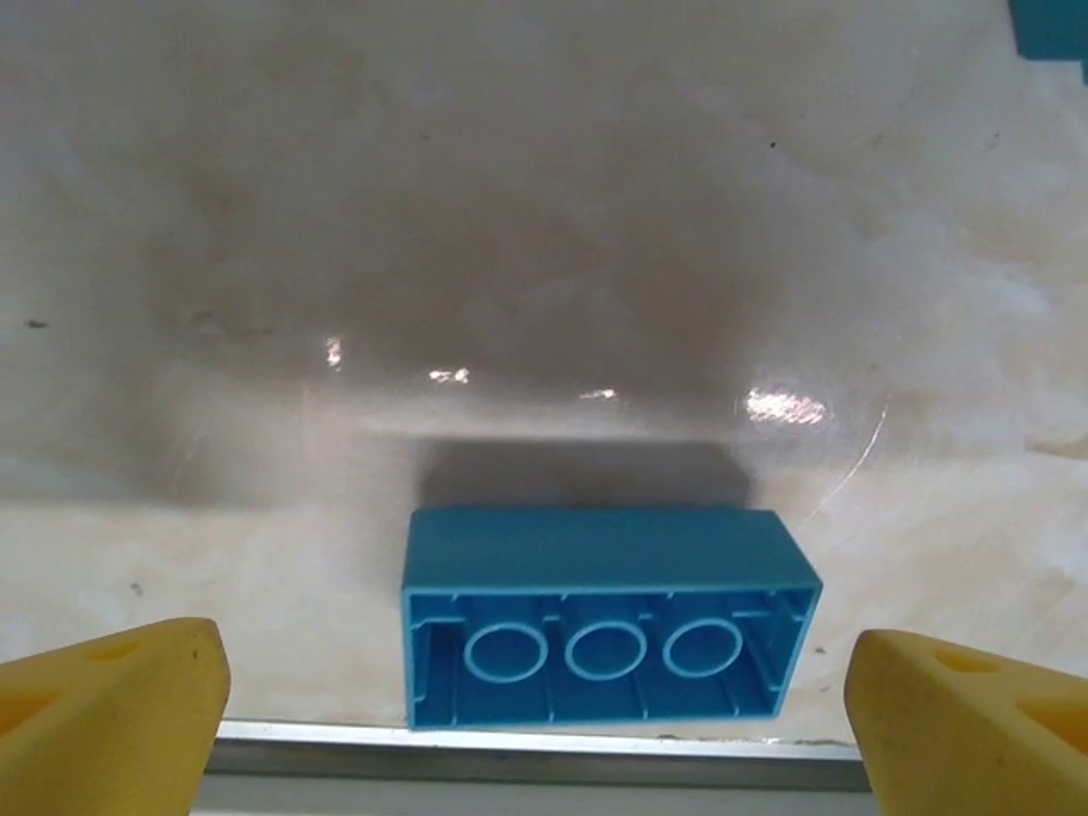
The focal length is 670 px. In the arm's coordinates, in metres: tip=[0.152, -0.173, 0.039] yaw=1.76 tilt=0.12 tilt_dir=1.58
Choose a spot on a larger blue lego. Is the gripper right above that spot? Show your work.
Larger blue lego: at (556, 616)
Spot straight below the gripper: (531, 616)
Gap right in the picture ≈ 0.005 m
Gap up in the picture ≈ -0.003 m
Picture right, in the arm's axes = (cos(yaw), sin(yaw)) = (cos(1.76), sin(1.76)) = (-0.188, 0.982)
Picture up, in the arm's axes = (-sin(yaw), cos(yaw)) = (-0.982, -0.188)
Move = gap right · picture right + gap up · picture up = 0.005 · (-0.188, 0.982) + (-0.003) · (-0.982, -0.188) = (0.002, 0.005) m
Target = tip + move = (0.152, -0.173) + (0.002, 0.005) = (0.154, -0.168) m
Distance to move = √(0.002² + 0.005²) = 0.005 m
Lined up (within 0.02 m)? 0.005 < 0.02, so yes
